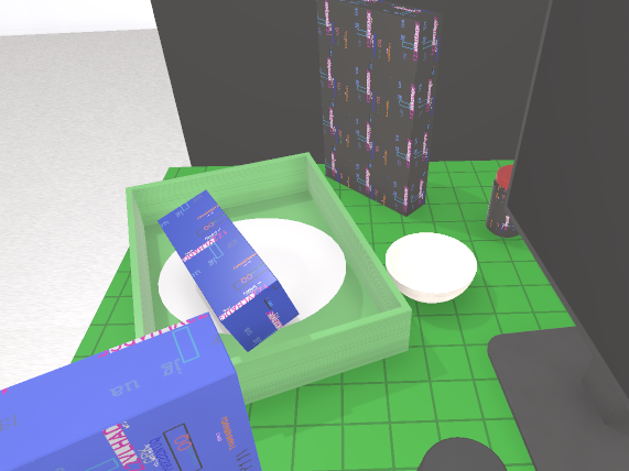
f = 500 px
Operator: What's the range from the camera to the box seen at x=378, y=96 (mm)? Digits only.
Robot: 755
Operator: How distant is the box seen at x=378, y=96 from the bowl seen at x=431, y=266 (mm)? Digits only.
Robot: 270
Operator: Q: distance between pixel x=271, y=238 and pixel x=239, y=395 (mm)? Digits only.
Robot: 490
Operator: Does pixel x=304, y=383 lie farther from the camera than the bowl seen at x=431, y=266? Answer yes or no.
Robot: No
